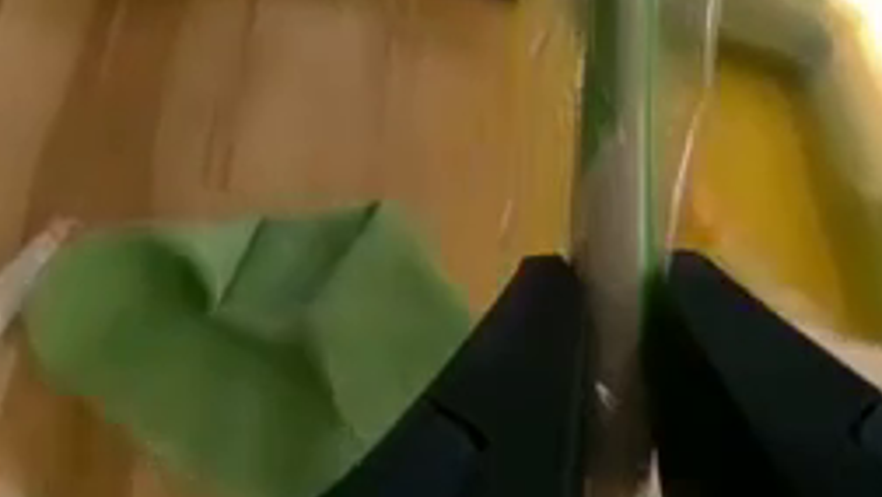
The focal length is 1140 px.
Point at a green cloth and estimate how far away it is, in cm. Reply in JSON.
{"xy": [253, 334], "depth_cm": 39.2}
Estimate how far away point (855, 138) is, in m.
0.57
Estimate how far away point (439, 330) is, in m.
0.41
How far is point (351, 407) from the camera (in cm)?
38.1
